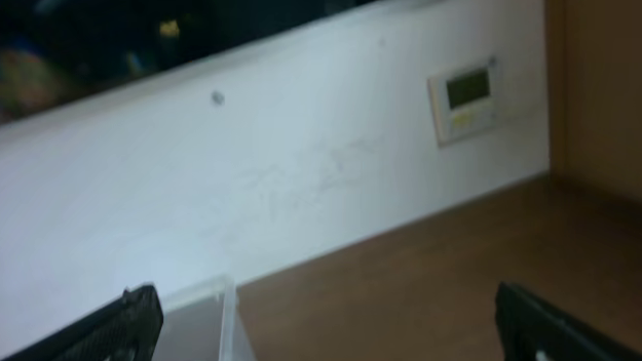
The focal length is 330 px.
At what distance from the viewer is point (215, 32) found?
0.501 m

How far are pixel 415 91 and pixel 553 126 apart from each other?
0.290 m

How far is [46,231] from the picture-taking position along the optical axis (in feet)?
1.810

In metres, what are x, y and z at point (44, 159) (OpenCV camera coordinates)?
(-0.433, -0.033, 0.517)

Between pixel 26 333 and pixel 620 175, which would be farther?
pixel 26 333

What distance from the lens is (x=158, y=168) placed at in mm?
546

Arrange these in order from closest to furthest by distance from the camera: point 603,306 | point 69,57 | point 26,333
1. point 603,306
2. point 69,57
3. point 26,333

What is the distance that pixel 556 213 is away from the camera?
21.41 inches

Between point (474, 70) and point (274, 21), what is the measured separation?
0.346 metres

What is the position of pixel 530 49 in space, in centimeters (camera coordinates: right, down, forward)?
(36.7, -22.9, 57.8)

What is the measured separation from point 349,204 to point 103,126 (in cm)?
42.6

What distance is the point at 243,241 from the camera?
610 millimetres

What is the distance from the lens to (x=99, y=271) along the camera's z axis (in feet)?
1.926

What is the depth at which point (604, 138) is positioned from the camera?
0.547 m

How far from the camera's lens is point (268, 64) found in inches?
20.53

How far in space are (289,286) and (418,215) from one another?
0.280 metres

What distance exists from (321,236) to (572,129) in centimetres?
49.8

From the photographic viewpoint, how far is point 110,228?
56.5 centimetres

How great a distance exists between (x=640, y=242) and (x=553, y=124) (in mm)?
263

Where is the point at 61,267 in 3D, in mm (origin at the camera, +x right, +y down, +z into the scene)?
(-453, 151, 574)

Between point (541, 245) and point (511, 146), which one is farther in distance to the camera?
point (511, 146)

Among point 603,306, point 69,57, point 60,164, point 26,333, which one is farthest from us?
point 26,333

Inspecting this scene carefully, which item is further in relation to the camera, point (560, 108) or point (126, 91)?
point (560, 108)
